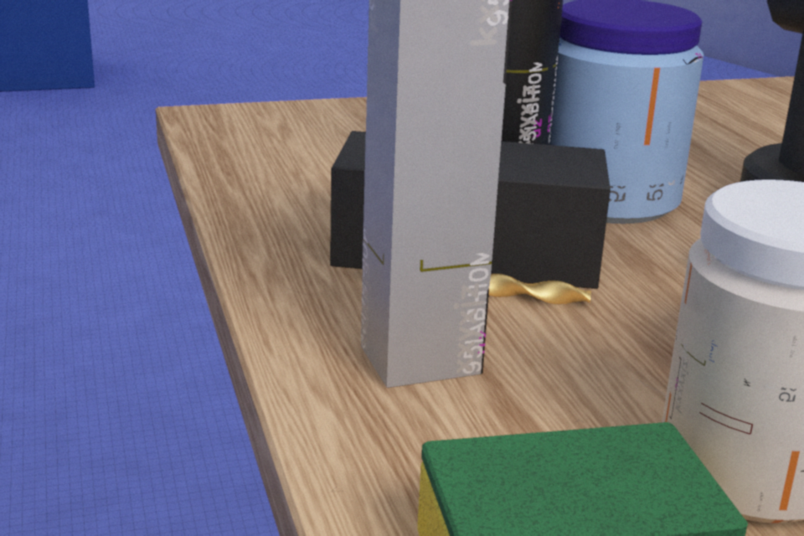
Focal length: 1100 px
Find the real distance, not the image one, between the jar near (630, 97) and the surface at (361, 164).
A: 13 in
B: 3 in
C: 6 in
C
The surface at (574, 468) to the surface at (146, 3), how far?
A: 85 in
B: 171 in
B
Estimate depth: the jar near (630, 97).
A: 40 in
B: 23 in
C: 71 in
B
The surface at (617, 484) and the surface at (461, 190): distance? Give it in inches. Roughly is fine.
5 in
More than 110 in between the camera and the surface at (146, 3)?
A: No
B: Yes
B
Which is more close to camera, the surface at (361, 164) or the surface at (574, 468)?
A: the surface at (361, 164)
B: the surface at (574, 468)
B
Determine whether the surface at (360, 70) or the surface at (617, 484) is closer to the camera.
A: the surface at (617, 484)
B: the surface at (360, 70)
A
